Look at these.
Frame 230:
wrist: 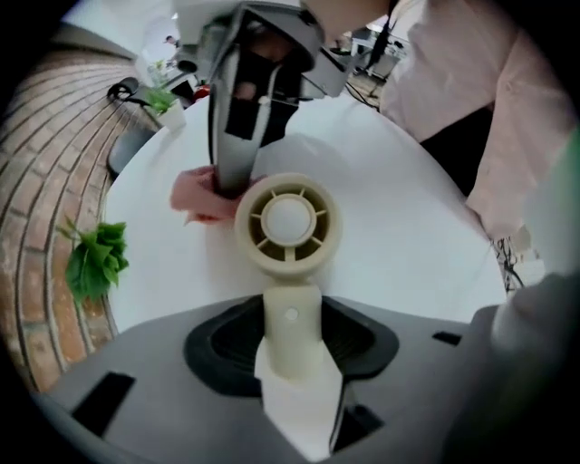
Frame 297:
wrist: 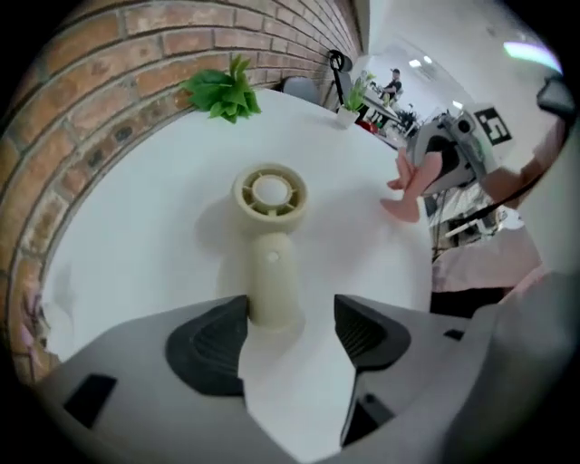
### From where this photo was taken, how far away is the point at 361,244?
~16.3 cm

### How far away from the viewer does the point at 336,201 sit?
~18.1 cm

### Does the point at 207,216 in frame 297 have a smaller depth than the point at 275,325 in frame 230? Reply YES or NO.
NO

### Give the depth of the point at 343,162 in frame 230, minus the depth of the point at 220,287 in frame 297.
2.9 cm

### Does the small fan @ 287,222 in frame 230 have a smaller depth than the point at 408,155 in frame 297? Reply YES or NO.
YES

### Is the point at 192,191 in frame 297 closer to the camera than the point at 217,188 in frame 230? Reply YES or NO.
NO

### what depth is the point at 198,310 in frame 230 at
~11.1 cm

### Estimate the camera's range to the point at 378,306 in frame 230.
~10.0 cm

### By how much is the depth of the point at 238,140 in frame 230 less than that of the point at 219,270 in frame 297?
3.9 cm

